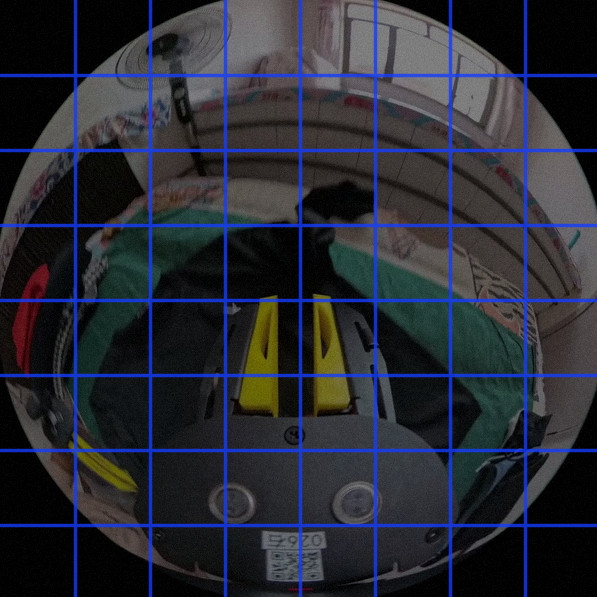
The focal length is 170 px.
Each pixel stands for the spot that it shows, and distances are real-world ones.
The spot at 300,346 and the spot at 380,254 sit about 36.1cm from each other.
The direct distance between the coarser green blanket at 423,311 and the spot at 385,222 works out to 35.1cm.
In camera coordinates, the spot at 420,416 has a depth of 26.5cm.
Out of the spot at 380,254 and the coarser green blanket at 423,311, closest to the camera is the coarser green blanket at 423,311.
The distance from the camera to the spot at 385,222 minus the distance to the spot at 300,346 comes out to 19.8cm.
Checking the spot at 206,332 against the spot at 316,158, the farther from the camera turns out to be the spot at 316,158.
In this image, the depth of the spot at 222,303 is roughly 38.5cm.
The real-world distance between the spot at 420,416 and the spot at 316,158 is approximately 137.2cm.
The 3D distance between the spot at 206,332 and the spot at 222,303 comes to 7.6cm.
